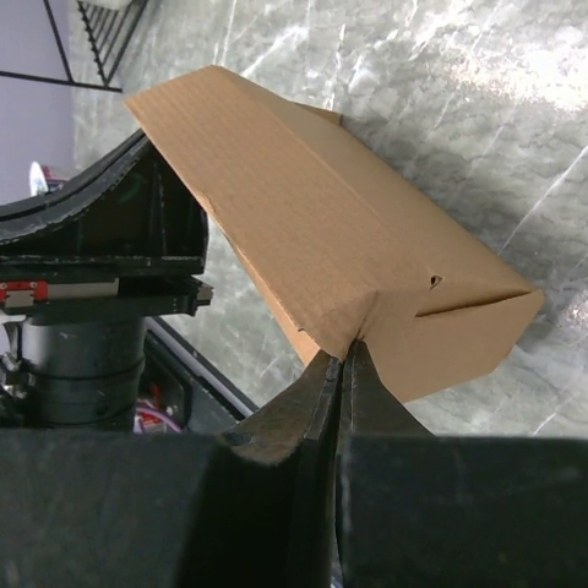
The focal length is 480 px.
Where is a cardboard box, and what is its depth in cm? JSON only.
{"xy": [350, 256], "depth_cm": 14.4}
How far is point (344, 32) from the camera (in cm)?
29.8
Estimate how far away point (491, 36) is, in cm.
23.5
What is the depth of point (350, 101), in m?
0.30
